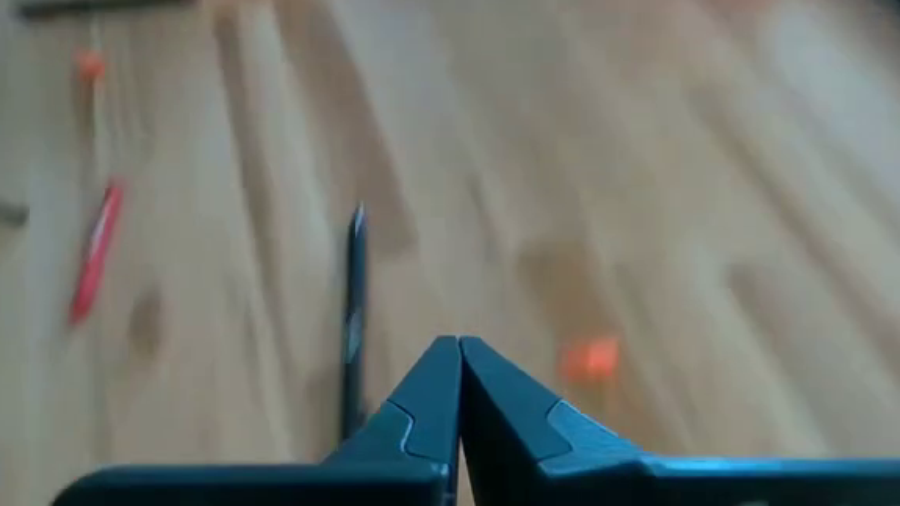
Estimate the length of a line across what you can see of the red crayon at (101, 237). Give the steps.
True span ≈ 8.3 cm
Opposite edges: (78, 321), (116, 184)
Apparent span = √((116 - 78)² + (321 - 184)²) = 142 px
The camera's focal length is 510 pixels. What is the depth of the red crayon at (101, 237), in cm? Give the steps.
Distance from the camera = focal length × true span / apparent span = 510 × 8.3 / 142 = 29.8 cm
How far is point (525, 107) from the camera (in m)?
0.298
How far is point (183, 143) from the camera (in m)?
0.311
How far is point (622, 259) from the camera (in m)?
0.255
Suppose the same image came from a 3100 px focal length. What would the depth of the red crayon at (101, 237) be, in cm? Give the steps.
Distance from the camera = focal length × true span / apparent span = 3100 × 8.3 / 142 = 181.2 cm
